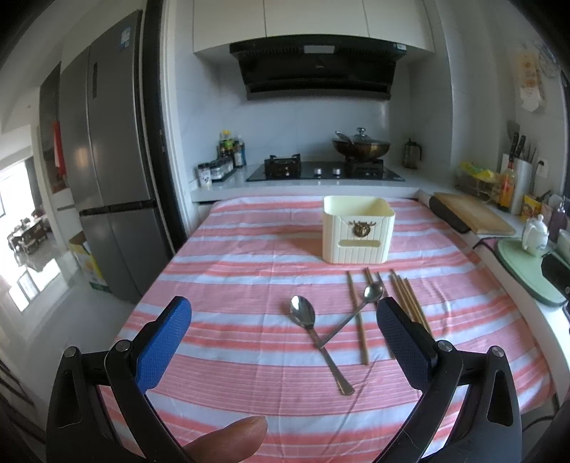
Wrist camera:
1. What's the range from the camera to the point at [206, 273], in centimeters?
~49.9 centimeters
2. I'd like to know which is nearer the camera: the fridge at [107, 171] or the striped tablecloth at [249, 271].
the striped tablecloth
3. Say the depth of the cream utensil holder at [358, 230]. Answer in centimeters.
~45.2 centimeters
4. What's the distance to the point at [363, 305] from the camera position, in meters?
~0.379 meters
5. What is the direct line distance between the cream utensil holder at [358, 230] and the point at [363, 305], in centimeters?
~16.0 centimeters
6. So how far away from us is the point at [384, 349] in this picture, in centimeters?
~29.2 centimeters
